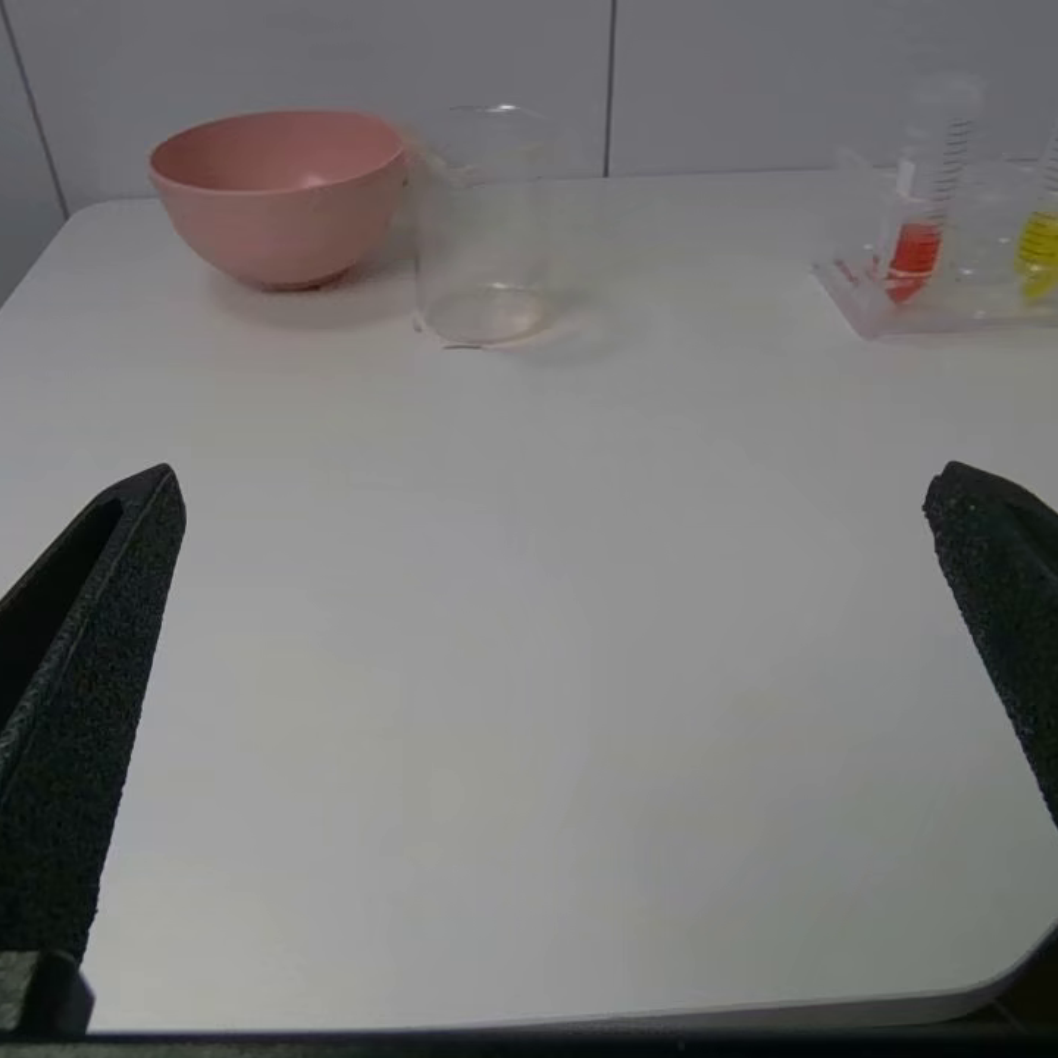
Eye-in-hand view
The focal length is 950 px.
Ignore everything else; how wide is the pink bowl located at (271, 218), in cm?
About 12.8 cm.
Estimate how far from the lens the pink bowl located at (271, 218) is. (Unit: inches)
About 19.8 in.
